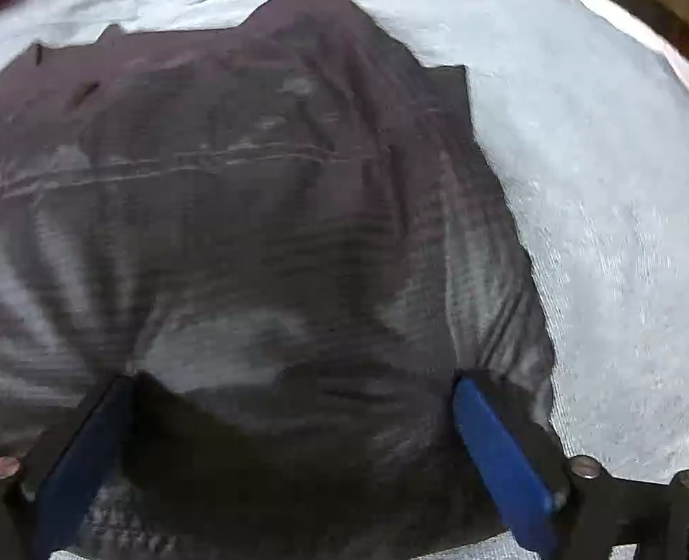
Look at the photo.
Operator: What is the depth value of the spot at pixel (x=361, y=335)? Round it.
Robot: 13 cm
Operator: Pick the nearer of the spot at pixel (x=586, y=399) and the spot at pixel (x=283, y=359).
Robot: The spot at pixel (x=283, y=359)
Operator: Verify: the spot at pixel (x=269, y=350) has smaller depth from the camera than the spot at pixel (x=405, y=28).
Robot: Yes
Operator: Taking depth into account, what's the distance between the spot at pixel (x=377, y=262) and the spot at pixel (x=269, y=350)? Round it.
Robot: 4 cm
